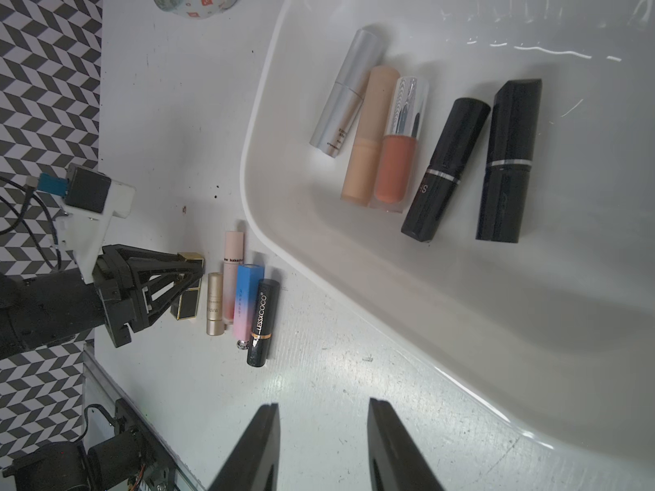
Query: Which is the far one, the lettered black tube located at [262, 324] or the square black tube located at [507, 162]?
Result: The farther one is the lettered black tube.
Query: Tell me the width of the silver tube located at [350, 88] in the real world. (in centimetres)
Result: About 2.3 cm.
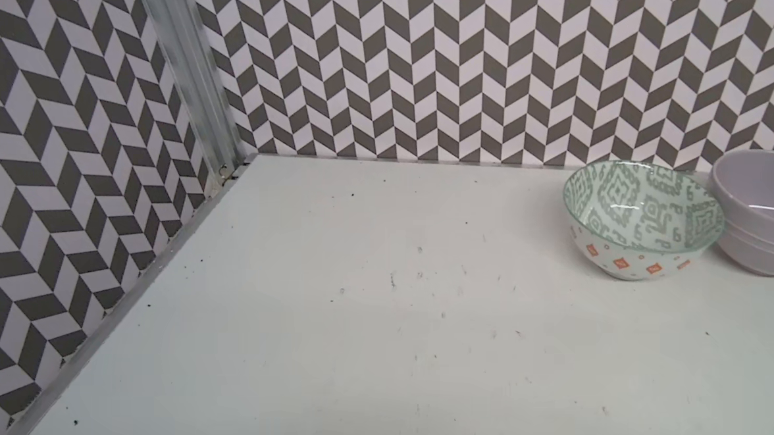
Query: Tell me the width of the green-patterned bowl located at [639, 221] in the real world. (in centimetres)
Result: About 12.1 cm.
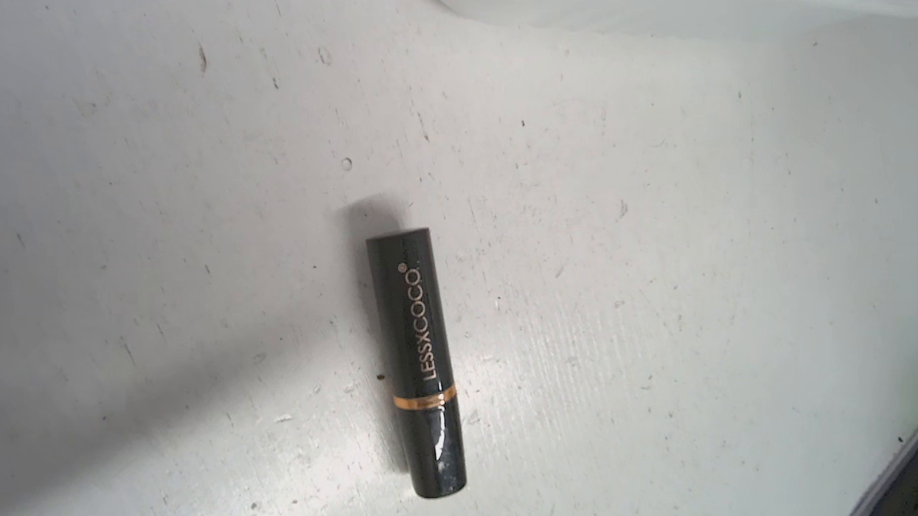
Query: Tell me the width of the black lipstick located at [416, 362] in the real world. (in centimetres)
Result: About 2.0 cm.
